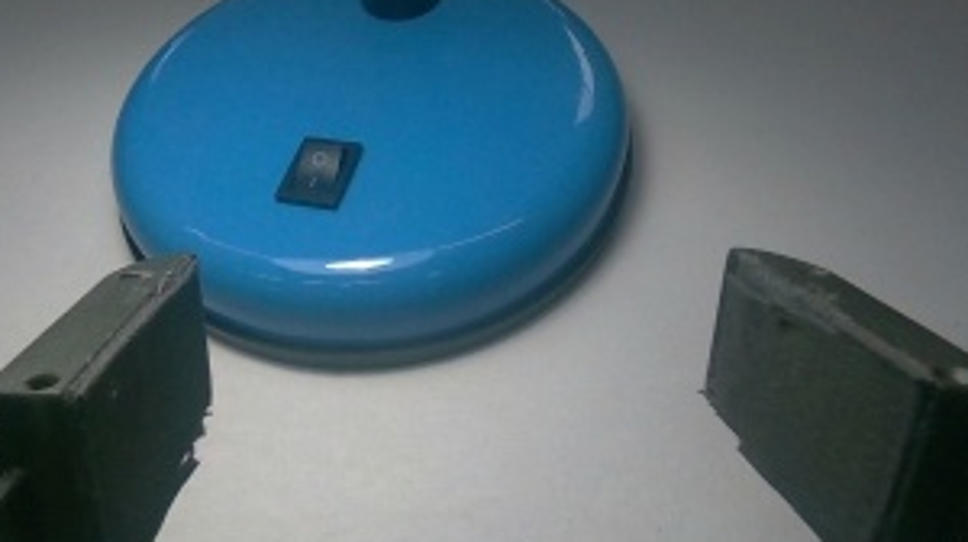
Q1. depth of the black rocker switch
A1. Estimated at 6.5 inches.

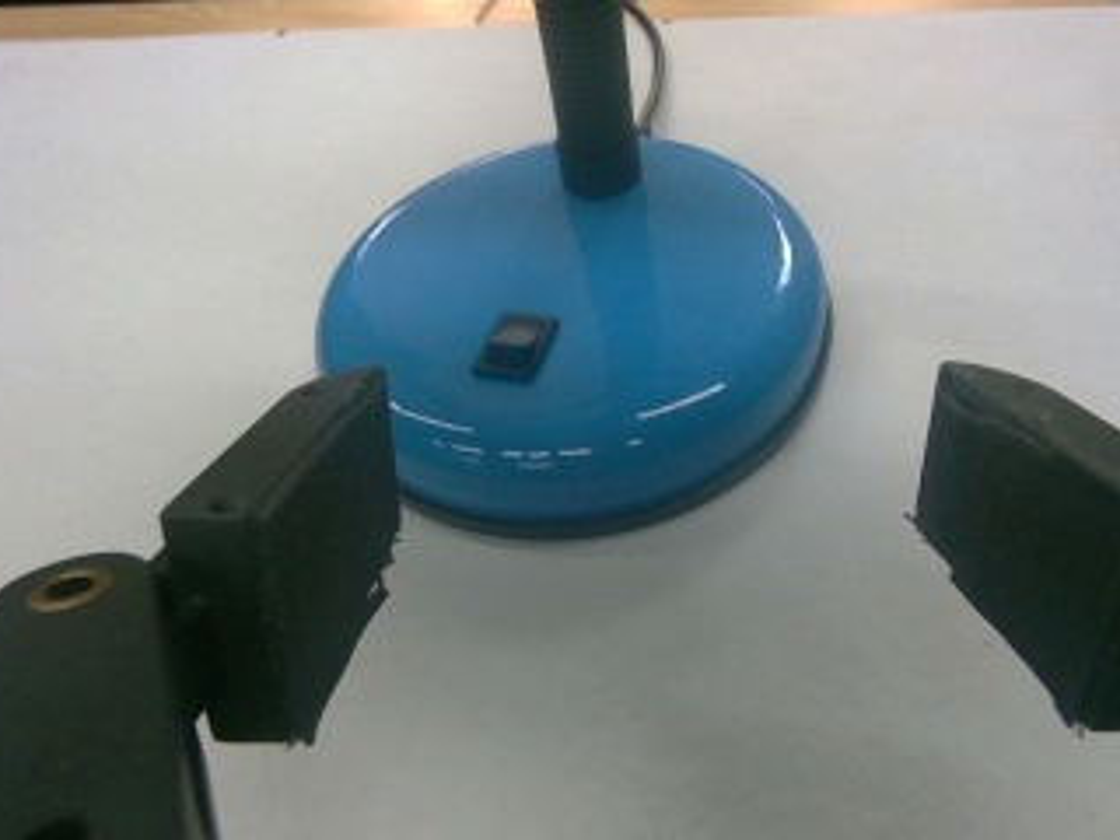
Q2. depth of the small black switch
A2. Estimated at 7.1 inches.

